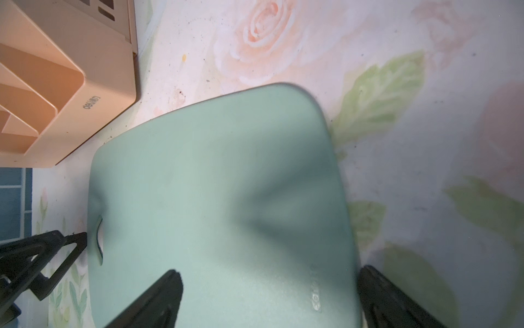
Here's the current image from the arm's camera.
Operator: What move do the gripper fingers need, in their own frame, to reach the peach file organizer @ (68, 42) (cm)?
Robot: Left 17.1 cm, up 10.6 cm, forward 12.5 cm
Operator: What move do the gripper fingers need, in their own frame, to reach the green cutting board @ (217, 198) (cm)?
Robot: Left 3.6 cm, up 0.1 cm, forward 5.6 cm
